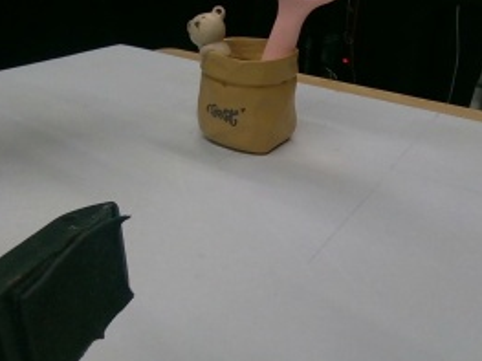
1. I'm curious how wide the tan pot is.
Roughly 7.6 centimetres.
